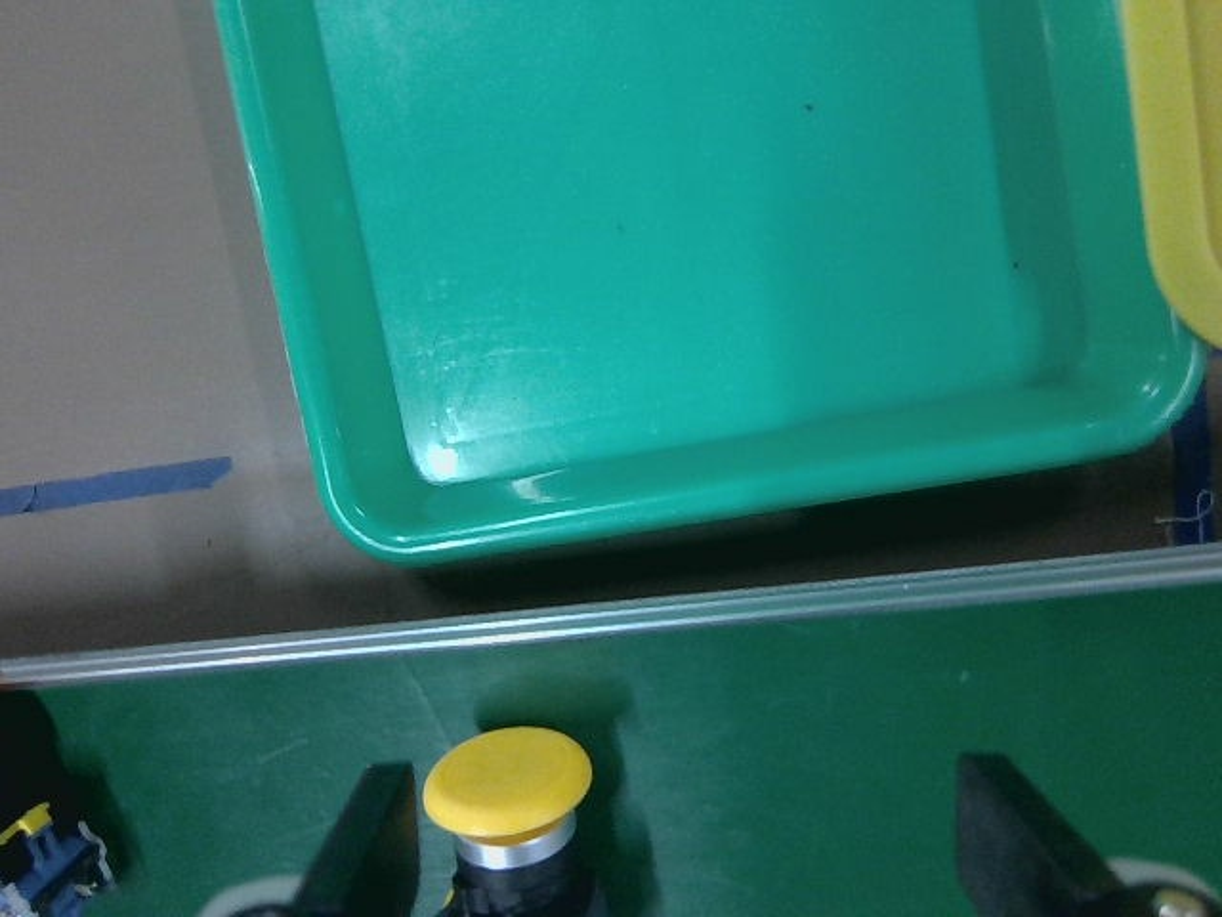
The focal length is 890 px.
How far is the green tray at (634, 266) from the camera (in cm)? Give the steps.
Real size ~ 24.0 cm
Edges: (275, 289), (1132, 158)
Size in pixels = sqrt((1132 - 275)**2 + (289 - 158)**2) = 867 px
Depth = focal length * real size / size in pixels = 890 * 24.0 / 867 = 24.6 cm
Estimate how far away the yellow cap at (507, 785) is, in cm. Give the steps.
Real size ~ 3.9 cm
Edges: (426, 785), (589, 785)
Size in pixels = 589 - 426 = 163 px
Depth = focal length * real size / size in pixels = 890 * 3.9 / 163 = 21.3 cm
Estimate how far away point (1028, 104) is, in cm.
24.8
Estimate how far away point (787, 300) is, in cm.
26.4
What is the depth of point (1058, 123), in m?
0.25
